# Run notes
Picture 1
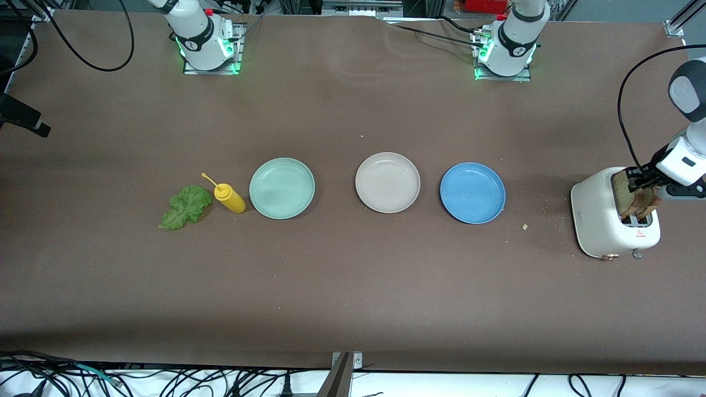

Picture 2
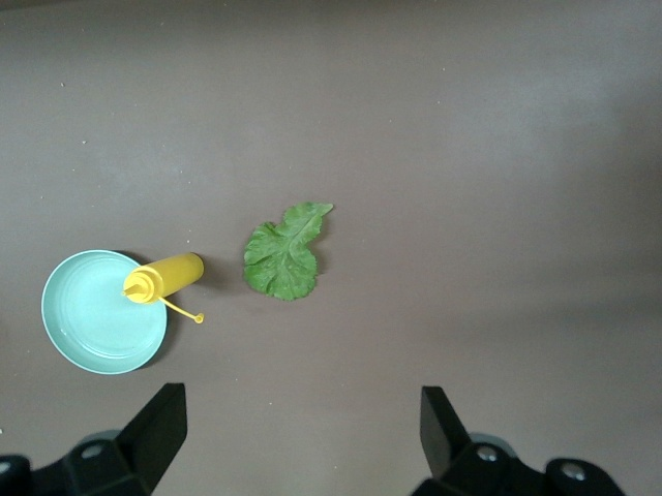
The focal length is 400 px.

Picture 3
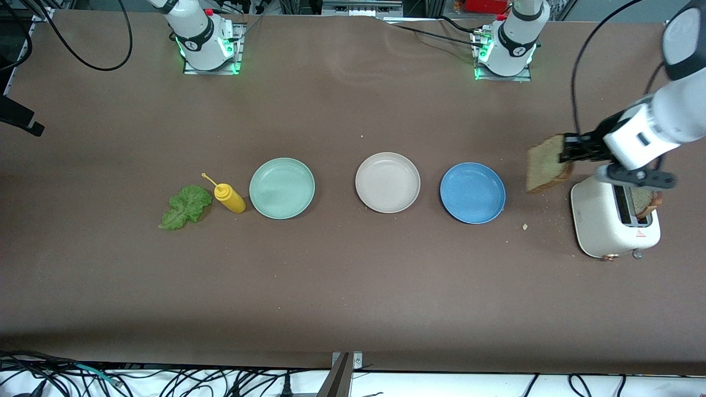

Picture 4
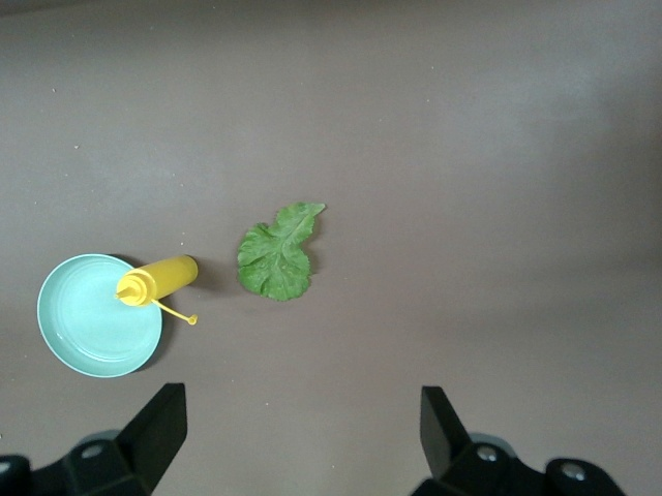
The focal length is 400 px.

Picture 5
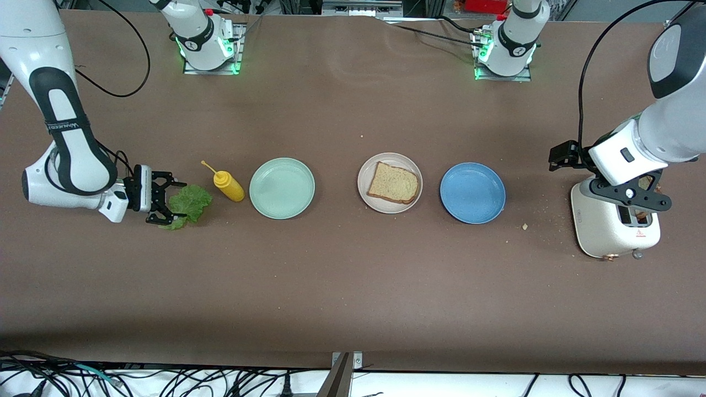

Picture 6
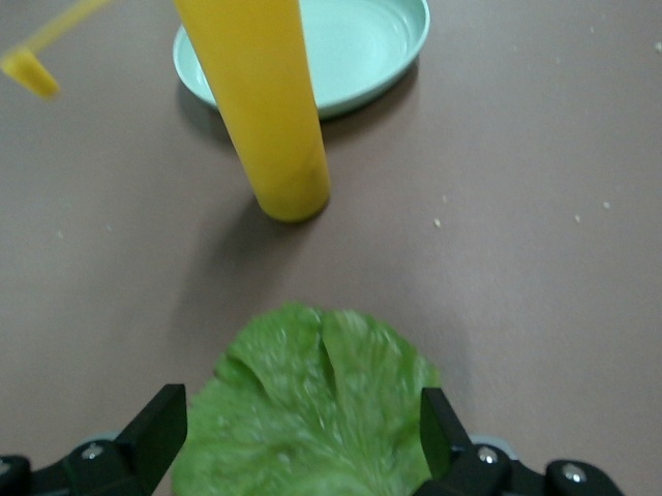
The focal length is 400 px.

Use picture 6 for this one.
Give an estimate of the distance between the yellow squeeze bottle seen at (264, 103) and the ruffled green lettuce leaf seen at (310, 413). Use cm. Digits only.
13.5

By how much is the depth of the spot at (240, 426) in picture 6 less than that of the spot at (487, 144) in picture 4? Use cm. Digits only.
39.9

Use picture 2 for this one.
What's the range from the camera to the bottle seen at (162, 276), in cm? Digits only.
48.9

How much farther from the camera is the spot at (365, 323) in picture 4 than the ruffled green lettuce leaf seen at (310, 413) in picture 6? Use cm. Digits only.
44.6

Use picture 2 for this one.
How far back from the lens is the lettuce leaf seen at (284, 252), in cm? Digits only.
59.6

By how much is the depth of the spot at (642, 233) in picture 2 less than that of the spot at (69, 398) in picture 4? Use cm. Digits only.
8.8

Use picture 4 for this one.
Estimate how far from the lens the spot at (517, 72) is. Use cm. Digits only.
56.0

